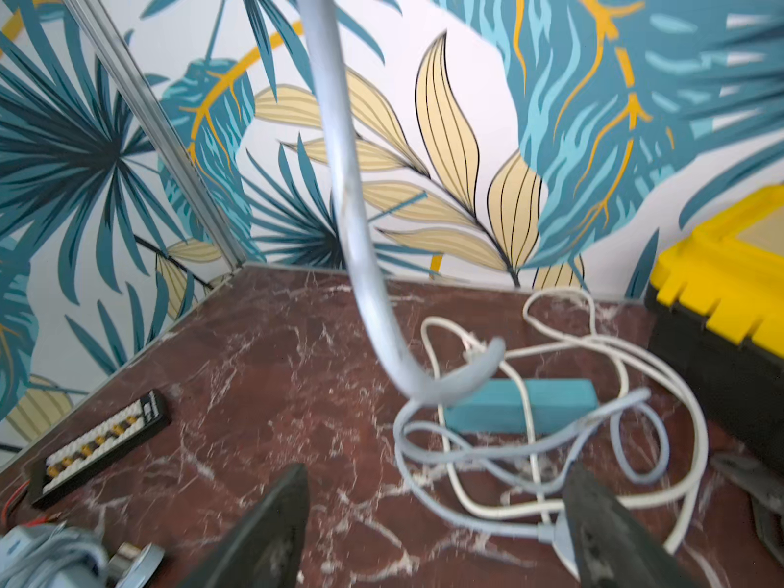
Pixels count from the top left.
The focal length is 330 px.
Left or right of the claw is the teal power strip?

right

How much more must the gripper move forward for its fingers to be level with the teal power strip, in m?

about 0.195 meters

